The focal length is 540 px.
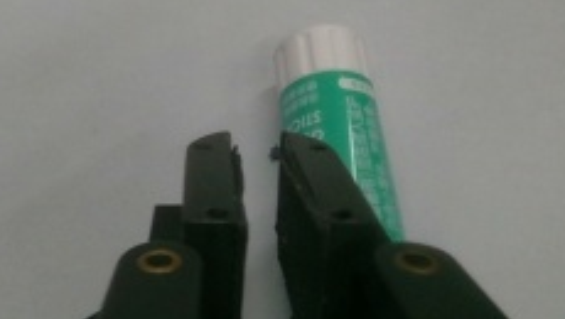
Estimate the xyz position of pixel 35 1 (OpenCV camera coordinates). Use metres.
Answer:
(-0.079, -0.051, 0.161)

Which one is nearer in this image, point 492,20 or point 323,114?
point 323,114

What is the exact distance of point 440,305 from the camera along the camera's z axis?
6.7 centimetres

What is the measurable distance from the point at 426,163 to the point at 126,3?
103mm

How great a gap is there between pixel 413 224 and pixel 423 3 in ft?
0.255

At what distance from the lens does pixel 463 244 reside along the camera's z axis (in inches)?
5.73

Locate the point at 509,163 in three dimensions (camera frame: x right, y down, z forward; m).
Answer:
(0.062, 0.001, 0.159)

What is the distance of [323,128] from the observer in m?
0.113

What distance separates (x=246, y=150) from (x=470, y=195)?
6.1 cm

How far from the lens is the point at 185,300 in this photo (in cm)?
6.3

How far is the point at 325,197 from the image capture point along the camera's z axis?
0.083m

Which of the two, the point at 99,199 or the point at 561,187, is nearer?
the point at 99,199

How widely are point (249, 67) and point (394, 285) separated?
0.104 metres

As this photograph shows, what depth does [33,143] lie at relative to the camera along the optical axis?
0.457 ft

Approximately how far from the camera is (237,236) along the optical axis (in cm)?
7.7

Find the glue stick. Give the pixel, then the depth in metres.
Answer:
(335,116), 0.113 metres

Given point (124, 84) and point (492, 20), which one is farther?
point (492, 20)

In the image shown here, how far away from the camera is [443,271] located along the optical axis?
73 millimetres
